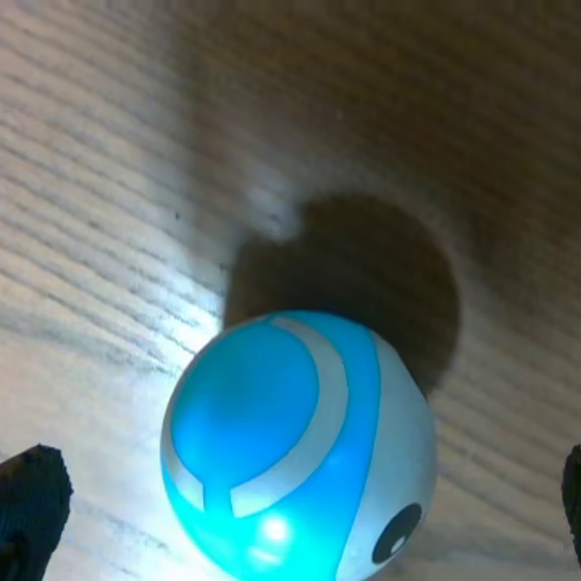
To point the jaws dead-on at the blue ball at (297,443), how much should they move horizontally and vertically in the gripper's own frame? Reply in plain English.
0.0 inches to the left and 0.4 inches up, roughly.
